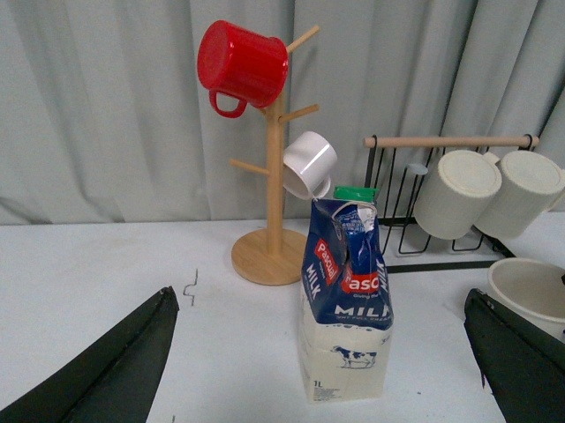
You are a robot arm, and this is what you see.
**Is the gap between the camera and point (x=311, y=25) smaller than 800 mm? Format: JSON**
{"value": true}

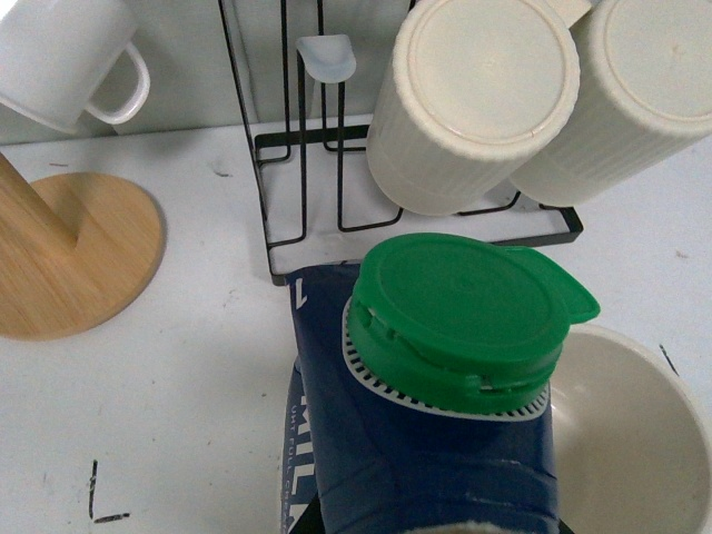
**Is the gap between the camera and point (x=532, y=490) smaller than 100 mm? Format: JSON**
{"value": true}

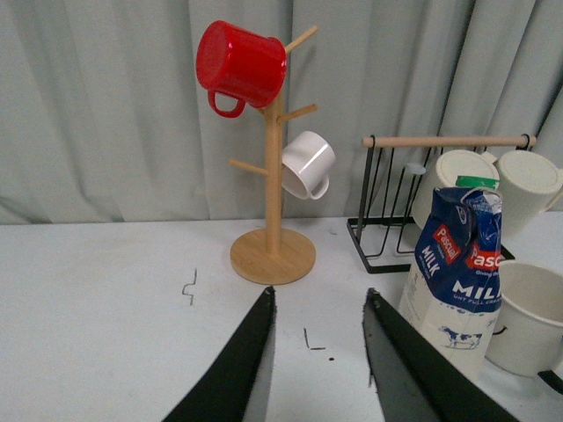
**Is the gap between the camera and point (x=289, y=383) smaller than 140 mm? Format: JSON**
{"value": false}

